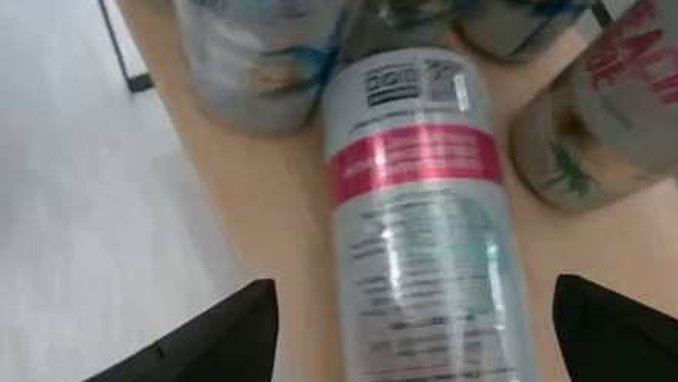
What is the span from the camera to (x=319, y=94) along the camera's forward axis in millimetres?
175

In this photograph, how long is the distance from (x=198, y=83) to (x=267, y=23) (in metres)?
0.05

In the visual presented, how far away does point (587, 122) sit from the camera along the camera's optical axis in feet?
0.54

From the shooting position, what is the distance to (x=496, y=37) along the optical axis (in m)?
0.21

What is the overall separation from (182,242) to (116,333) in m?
0.07

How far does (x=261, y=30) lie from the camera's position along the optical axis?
13.2 cm

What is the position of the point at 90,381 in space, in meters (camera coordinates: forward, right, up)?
(0.065, -0.033, -0.025)

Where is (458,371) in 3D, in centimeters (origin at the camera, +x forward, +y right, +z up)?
(11.9, 3.0, -4.5)

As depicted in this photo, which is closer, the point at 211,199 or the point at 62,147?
the point at 211,199

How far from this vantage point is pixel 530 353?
0.13 meters

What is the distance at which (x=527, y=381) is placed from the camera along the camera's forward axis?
123 mm

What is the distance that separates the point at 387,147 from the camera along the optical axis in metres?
0.14

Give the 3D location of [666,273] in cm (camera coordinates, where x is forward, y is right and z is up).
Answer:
(20.7, 14.3, -3.6)

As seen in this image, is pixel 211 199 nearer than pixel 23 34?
Yes

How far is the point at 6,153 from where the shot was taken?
12.42 inches

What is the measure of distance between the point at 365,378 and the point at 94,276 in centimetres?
22.7

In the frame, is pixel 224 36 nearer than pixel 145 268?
Yes

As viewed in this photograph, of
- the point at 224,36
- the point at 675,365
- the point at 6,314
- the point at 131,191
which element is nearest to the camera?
the point at 675,365

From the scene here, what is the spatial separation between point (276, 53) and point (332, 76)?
0.097 feet

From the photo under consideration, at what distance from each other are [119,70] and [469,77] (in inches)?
10.83

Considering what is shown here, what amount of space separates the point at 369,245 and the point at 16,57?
31.1 centimetres

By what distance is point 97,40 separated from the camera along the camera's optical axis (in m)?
0.35

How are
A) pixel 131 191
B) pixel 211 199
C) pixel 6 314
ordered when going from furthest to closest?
pixel 131 191 → pixel 6 314 → pixel 211 199
